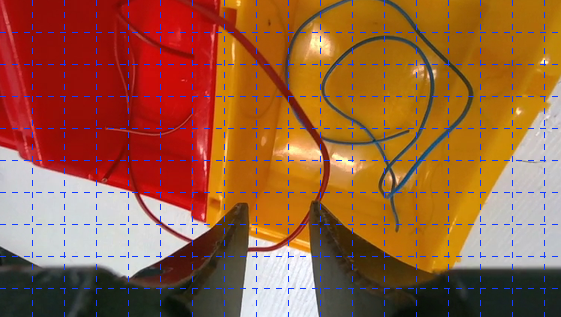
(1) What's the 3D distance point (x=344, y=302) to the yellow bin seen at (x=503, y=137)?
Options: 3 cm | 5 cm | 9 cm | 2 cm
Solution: 9 cm
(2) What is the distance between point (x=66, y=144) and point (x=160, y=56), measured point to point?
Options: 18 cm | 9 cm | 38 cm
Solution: 9 cm
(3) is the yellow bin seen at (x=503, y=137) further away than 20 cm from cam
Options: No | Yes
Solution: No
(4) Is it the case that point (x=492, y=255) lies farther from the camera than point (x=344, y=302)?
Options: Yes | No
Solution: Yes
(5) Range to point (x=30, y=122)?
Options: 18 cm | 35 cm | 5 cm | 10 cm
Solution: 18 cm
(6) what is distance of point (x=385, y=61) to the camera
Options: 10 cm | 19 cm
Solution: 19 cm
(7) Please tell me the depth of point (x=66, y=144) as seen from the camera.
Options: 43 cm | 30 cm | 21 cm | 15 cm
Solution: 21 cm
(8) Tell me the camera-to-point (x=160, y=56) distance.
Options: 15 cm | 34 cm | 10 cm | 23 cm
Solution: 23 cm
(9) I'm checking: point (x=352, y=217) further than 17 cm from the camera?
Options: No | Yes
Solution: Yes
